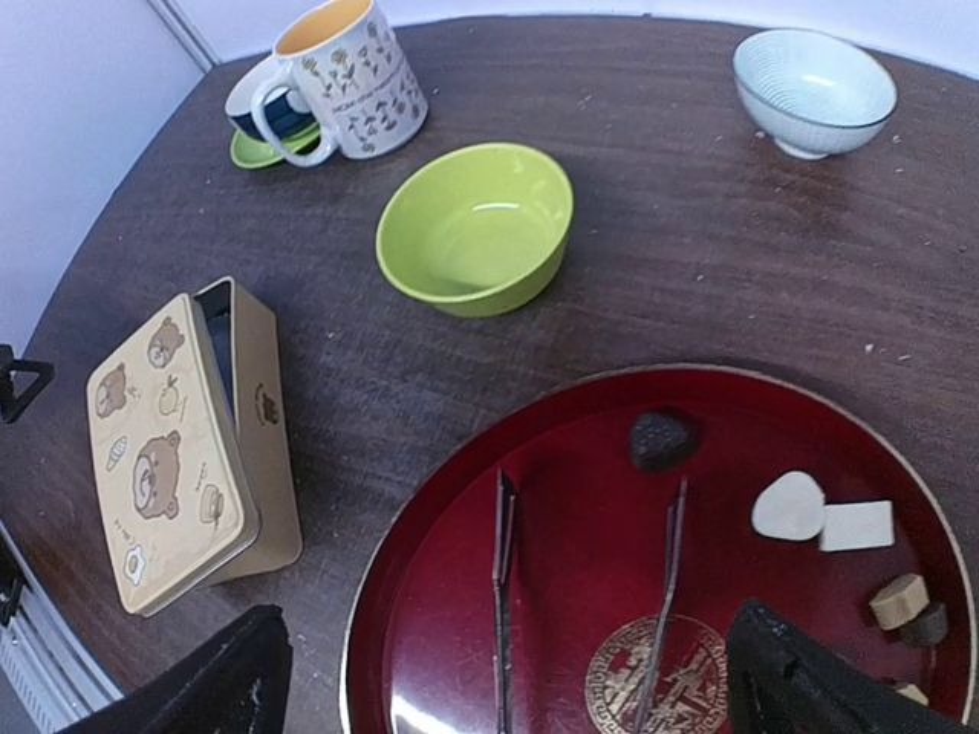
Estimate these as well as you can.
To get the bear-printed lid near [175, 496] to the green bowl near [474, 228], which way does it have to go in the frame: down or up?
up
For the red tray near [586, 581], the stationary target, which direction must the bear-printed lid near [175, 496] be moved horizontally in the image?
right
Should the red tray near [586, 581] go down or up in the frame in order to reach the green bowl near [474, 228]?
up
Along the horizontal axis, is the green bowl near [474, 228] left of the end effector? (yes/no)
Yes.
